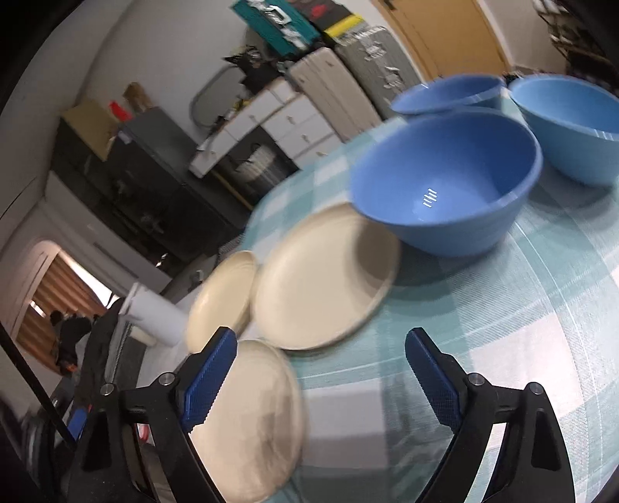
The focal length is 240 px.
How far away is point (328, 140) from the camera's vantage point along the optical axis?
1358mm

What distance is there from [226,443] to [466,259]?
0.32m

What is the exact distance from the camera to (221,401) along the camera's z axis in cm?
24.5

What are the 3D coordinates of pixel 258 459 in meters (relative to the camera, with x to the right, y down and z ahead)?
(-0.060, 0.188, 0.171)

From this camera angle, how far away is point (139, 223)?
1845 mm

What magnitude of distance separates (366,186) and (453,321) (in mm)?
136

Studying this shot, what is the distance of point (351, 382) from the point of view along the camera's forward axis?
0.18 meters

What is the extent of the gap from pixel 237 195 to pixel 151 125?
3.390 ft

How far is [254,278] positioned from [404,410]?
28.4cm

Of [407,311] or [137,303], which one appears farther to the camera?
[137,303]

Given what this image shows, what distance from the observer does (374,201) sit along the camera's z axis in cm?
19.2

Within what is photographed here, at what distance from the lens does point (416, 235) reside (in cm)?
14.4

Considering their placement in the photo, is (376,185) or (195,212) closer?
(376,185)

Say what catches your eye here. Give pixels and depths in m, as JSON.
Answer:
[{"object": "plates", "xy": [325, 279], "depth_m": 0.276}, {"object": "bowls", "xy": [449, 182], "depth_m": 0.212}, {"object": "cloth", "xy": [503, 329], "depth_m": 0.130}]

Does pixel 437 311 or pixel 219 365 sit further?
pixel 437 311

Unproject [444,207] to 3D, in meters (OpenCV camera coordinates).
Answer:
(0.125, -0.061, 0.210)

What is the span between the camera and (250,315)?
12.66 inches

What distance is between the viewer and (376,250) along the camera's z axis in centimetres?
24.9
